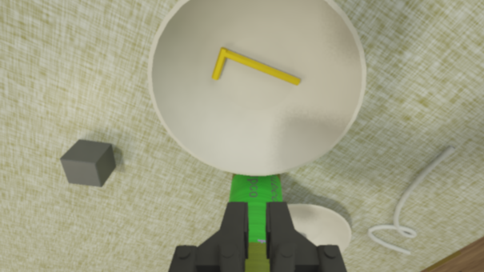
I'm aiming for the block at (89, 162): left or right from here? -> left
fingertips to the hex key at (251, 64), forward component along the approach axis only in meters? -> 0.140 m
Gripper pointing at the bowl at (248, 98) with under 0.03 m of offset from its axis? -> yes
Is the spot at pixel (412, 51) less than 0.5 m away from the gripper tips or not? -> yes
Where does the hex key at (251, 64) sit laterally compared with the fingertips in meters? -> 0.004 m to the left
